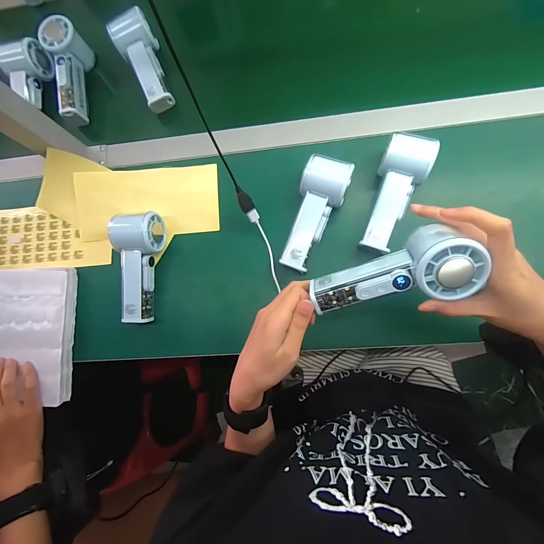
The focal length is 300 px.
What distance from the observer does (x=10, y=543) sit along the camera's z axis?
1.163 feet

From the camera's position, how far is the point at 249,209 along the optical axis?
406 millimetres

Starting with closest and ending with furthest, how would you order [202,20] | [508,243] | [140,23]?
[508,243]
[140,23]
[202,20]

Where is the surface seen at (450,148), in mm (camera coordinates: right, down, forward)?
(235, -162, 393)

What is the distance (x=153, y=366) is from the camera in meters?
0.930

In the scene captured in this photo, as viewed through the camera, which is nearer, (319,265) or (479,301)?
(479,301)

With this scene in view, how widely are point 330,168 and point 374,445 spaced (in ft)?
1.081

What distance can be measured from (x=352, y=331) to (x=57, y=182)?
0.510 meters

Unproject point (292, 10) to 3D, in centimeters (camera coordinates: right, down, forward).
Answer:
(4.6, -60.2, 68.9)

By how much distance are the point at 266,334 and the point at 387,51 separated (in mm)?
781

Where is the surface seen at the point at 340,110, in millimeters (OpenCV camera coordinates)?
(186, -442, 819)

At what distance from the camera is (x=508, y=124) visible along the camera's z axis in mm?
370

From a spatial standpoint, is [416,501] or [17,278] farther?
[17,278]

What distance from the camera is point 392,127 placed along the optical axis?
1.597 feet

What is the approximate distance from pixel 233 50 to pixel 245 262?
57.9 centimetres

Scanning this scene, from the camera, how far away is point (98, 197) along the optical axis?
46.6 centimetres

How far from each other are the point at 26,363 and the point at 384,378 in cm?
54.7

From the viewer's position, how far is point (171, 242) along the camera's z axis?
45.0cm

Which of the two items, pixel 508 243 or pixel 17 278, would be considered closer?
pixel 508 243

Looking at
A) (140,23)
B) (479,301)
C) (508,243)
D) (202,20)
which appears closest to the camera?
(508,243)

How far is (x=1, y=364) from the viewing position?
422 mm

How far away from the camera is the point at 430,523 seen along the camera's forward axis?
0.237 metres
